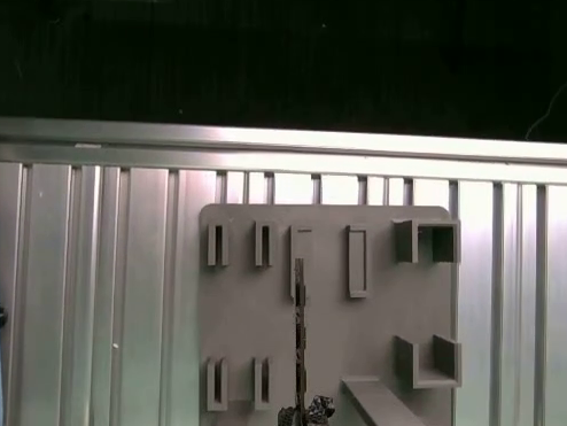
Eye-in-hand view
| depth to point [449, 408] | 37 centimeters |
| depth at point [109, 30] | 114 centimeters |
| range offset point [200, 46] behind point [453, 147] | 76 centimeters |
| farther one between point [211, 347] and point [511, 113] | point [511, 113] |
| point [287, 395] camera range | 36 centimeters |
